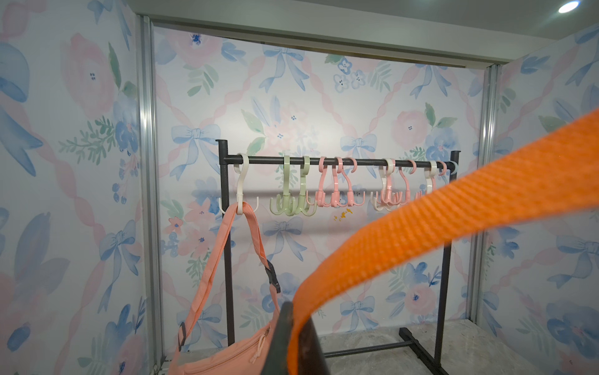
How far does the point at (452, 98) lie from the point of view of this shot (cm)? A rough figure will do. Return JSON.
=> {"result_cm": 80}
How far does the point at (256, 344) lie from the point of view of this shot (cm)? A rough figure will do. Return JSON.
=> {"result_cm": 47}
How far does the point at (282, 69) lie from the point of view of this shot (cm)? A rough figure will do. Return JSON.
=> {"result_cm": 69}
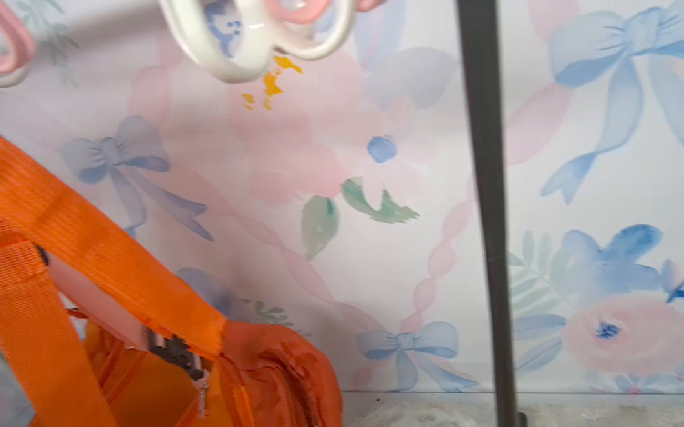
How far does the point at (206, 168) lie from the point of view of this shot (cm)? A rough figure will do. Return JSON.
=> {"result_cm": 54}
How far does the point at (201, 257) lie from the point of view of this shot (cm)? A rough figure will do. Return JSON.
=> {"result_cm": 60}
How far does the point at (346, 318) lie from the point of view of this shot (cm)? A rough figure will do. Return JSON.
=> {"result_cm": 58}
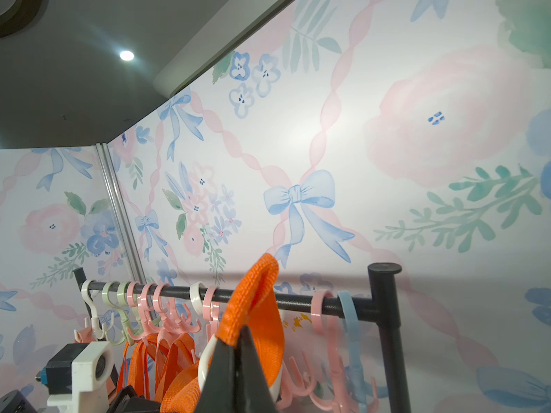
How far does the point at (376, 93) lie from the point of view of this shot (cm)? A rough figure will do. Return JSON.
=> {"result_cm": 34}
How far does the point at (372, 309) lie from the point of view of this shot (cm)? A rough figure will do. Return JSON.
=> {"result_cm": 20}
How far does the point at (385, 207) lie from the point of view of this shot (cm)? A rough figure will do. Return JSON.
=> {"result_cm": 37}
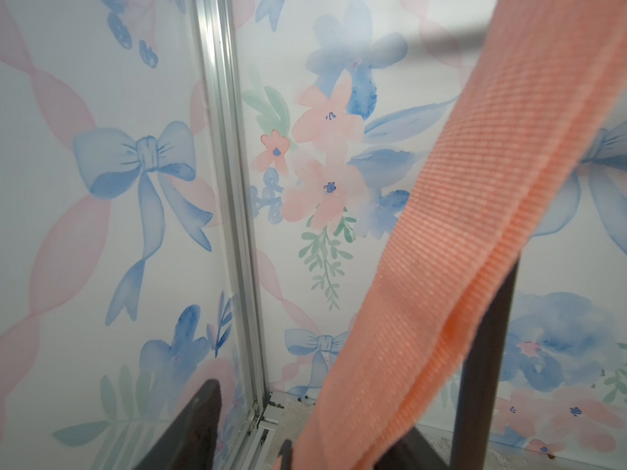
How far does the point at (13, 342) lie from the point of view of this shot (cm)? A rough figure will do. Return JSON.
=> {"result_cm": 15}
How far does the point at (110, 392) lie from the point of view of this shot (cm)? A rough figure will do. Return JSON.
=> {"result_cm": 21}
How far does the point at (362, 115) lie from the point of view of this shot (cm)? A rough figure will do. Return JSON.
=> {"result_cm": 33}
